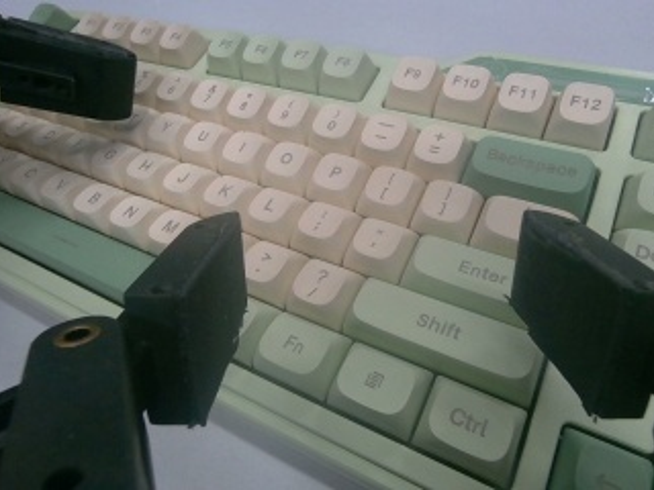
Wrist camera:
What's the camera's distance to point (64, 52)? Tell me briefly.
From the viewpoint of this photo, point (64, 52) is 15.0 centimeters away.
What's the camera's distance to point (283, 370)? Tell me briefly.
From the viewpoint of this photo, point (283, 370) is 11.6 centimeters away.
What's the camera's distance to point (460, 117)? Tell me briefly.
From the viewpoint of this photo, point (460, 117) is 14.9 centimeters away.
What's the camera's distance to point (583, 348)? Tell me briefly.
From the viewpoint of this photo, point (583, 348) is 7.2 centimeters away.
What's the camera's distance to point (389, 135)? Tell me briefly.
From the viewpoint of this photo, point (389, 135) is 14.6 centimeters away.
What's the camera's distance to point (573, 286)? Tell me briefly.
From the viewpoint of this photo, point (573, 286) is 7.4 centimeters away.
